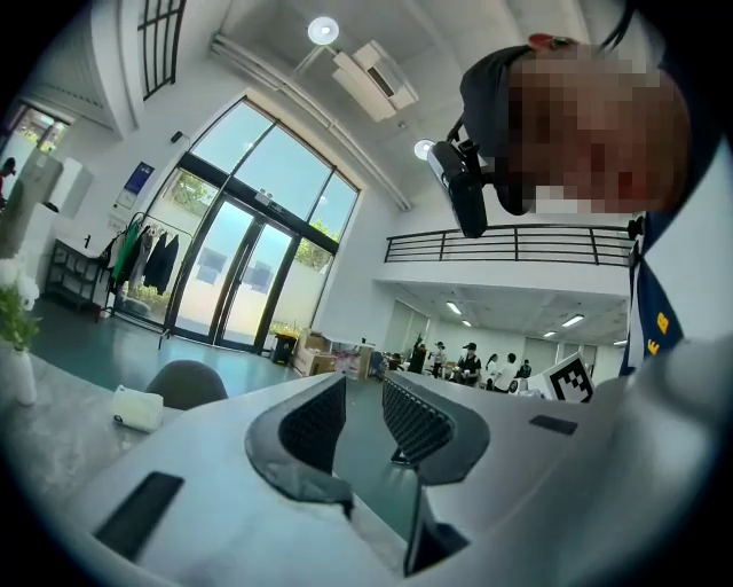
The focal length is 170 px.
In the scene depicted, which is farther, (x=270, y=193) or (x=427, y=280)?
(x=427, y=280)

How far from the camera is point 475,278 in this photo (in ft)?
9.86

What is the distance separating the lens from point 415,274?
12.994ft

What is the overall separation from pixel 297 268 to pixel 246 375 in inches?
86.95

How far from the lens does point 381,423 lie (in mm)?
2004

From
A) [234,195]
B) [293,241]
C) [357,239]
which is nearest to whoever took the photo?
[234,195]

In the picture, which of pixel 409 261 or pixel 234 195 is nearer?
pixel 234 195

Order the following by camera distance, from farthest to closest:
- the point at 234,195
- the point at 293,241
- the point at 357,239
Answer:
the point at 357,239, the point at 293,241, the point at 234,195

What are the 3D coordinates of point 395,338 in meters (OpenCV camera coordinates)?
(1.091, 1.722, 5.868)

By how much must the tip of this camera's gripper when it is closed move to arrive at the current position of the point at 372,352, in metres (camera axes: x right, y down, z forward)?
(0.196, 1.513, 4.035)

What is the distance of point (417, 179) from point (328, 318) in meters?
5.11

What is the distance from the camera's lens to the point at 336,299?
3.86m

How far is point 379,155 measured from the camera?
4274 mm

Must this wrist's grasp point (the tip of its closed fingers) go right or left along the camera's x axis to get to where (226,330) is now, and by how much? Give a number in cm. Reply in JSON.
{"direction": "left", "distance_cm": 244.3}

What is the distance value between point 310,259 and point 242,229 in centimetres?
151.3

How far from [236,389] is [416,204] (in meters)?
6.02

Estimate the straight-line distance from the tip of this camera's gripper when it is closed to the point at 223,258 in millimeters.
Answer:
3371

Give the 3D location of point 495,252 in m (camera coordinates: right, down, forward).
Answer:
(2.678, -0.760, 2.998)

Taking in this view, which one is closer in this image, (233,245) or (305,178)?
(233,245)

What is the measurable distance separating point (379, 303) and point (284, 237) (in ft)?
10.03

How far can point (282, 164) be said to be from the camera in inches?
114.83

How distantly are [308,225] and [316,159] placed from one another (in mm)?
1717

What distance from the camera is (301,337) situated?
10.231ft

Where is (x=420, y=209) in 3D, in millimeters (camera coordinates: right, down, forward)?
(1698, -2437, 4788)

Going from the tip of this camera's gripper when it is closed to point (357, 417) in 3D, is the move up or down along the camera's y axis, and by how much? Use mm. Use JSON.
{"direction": "down", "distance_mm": 1659}

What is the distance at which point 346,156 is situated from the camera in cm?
361.4

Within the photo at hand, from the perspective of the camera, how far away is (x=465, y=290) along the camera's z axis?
3848 mm
